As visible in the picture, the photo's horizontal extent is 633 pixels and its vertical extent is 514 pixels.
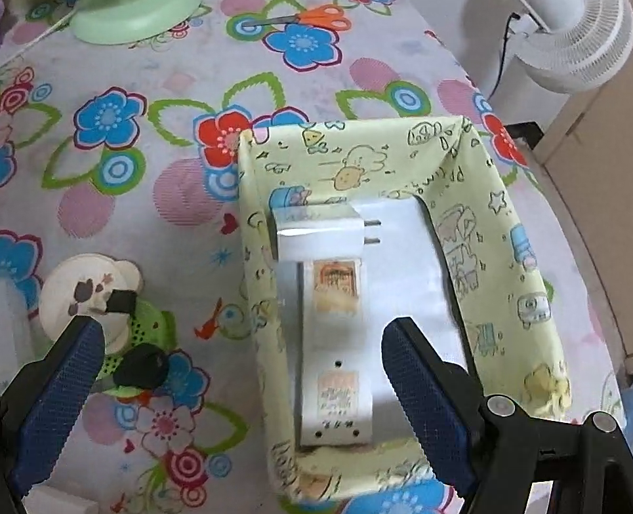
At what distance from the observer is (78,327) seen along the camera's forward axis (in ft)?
0.308

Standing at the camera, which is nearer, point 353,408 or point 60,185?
point 353,408

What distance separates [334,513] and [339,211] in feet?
0.686

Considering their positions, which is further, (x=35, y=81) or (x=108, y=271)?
(x=35, y=81)

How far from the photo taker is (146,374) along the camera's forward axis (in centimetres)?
24.4

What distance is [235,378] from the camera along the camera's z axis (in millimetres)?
265

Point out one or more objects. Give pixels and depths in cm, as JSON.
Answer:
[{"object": "box", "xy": [505, 225], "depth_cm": 22.4}]

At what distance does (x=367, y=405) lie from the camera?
9.47 inches

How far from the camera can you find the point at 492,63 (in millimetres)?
909

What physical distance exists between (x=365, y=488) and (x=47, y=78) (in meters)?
0.478

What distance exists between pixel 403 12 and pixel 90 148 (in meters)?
0.417

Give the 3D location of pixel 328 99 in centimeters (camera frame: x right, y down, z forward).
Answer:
(1.5, -15.0, 37.0)

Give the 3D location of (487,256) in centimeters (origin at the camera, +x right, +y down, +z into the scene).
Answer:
(10.9, 0.2, 24.3)

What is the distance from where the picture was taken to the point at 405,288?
296 millimetres

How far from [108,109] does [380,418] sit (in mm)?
362

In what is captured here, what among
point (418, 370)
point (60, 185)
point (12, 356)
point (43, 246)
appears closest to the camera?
point (418, 370)

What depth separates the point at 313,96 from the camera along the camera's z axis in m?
0.369

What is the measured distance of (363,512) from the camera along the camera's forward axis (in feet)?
0.788
